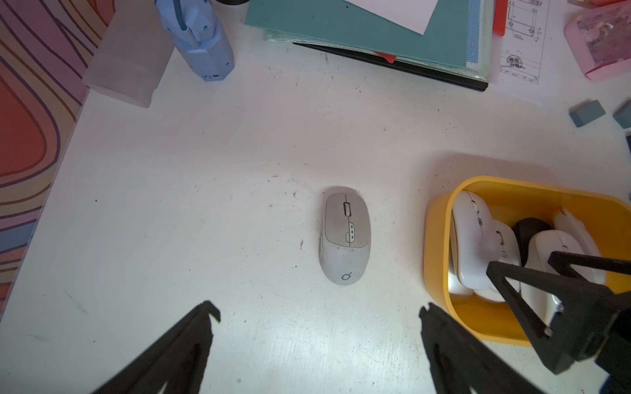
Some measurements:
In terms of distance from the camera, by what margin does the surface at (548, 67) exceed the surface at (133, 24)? 5.3 cm.
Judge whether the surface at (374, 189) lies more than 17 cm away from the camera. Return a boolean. True
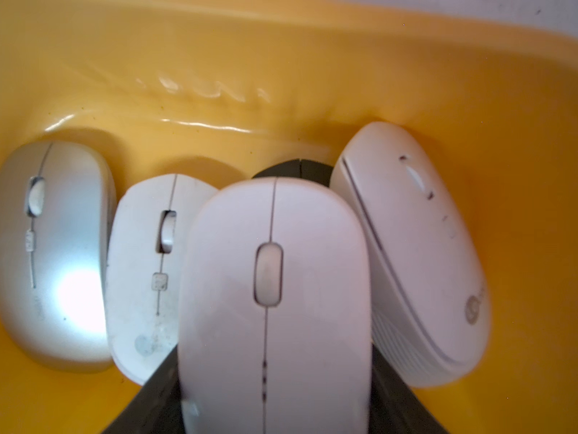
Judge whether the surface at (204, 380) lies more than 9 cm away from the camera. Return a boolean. False
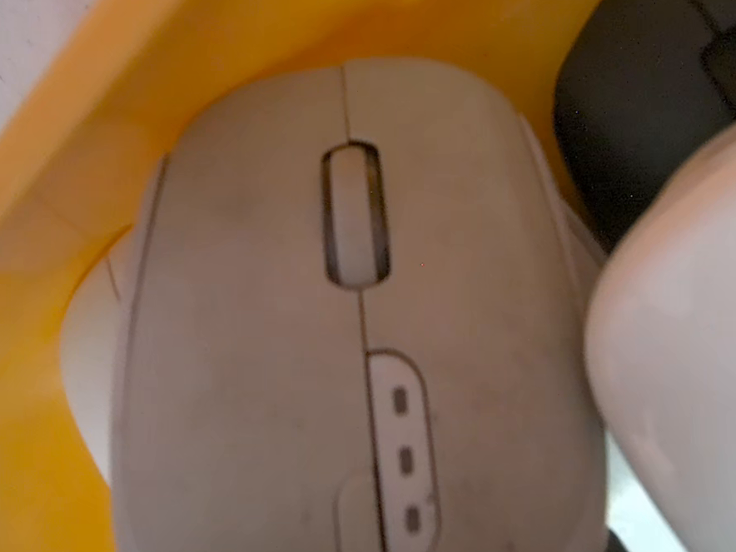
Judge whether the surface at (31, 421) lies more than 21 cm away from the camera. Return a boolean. False
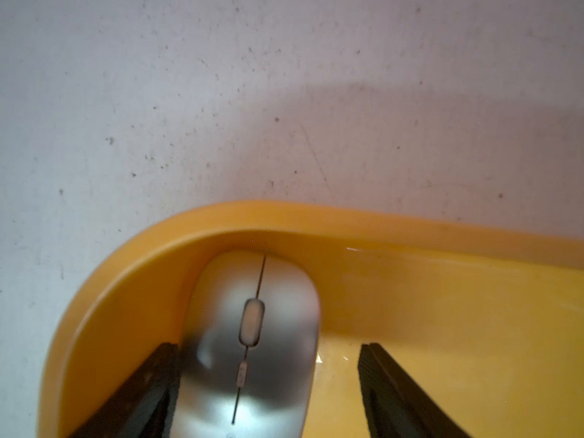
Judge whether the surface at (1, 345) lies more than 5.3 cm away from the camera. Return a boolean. True
